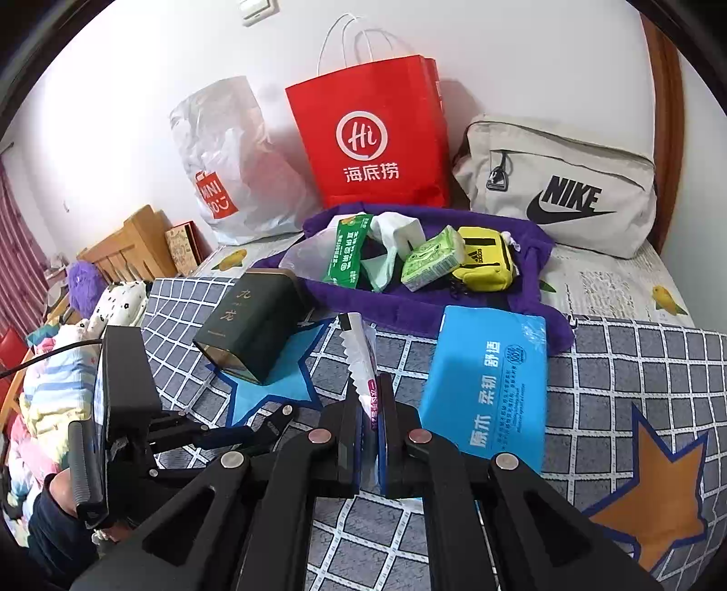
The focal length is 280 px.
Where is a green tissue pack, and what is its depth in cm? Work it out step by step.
Location: (432, 259)
Endpoints: (401, 283), (462, 239)
Size in the image = √((462 − 401)² + (283 − 239)²) = 75 px
True size ≈ 8.3 cm
Distance = focal length × true size ÷ size in the image = 280 × 8.3 ÷ 75 = 31.0 cm
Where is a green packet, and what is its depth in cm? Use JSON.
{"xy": [348, 252], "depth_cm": 35.0}
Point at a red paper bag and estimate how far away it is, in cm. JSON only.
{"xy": [368, 136], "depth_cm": 37.1}
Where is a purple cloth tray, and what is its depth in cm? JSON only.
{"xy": [536, 245], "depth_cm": 29.0}
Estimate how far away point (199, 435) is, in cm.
19.3
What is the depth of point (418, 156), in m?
0.371
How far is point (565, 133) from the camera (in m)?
0.269
